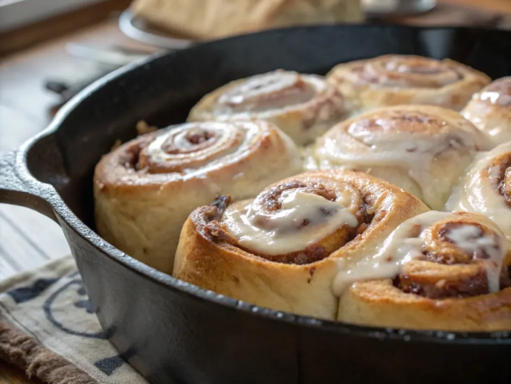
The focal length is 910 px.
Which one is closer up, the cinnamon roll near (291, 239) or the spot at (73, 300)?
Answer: the cinnamon roll near (291, 239)
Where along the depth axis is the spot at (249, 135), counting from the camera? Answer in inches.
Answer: 16.0 inches
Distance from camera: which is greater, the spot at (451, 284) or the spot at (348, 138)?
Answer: the spot at (348, 138)
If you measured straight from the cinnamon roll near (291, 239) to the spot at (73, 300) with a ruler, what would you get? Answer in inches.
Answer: 4.4 inches
